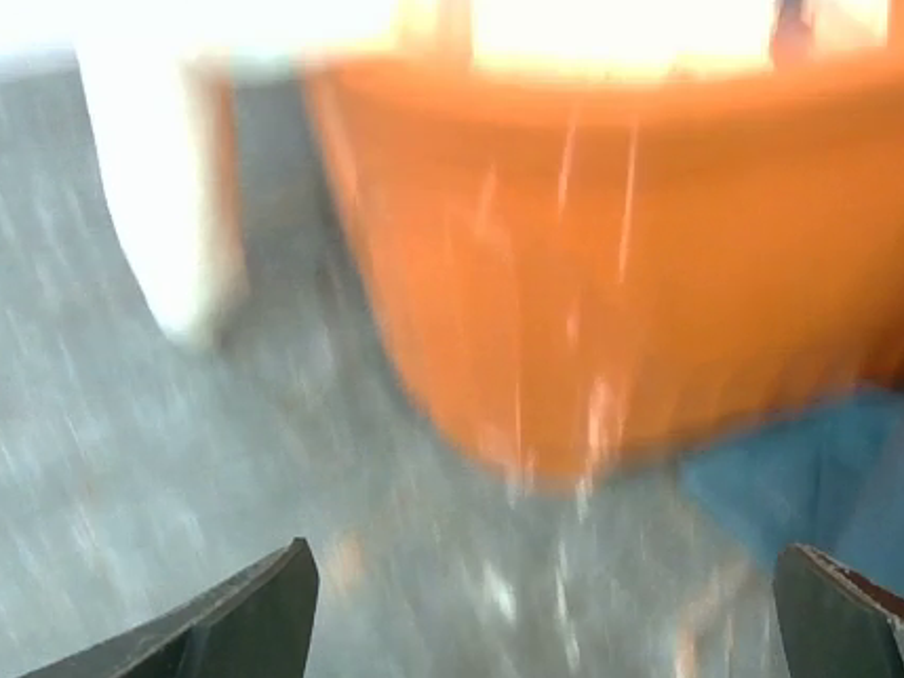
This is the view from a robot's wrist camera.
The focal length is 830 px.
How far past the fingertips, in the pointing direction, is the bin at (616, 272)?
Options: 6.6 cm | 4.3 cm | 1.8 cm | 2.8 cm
6.6 cm
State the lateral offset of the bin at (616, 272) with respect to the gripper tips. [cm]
right by 1.6 cm
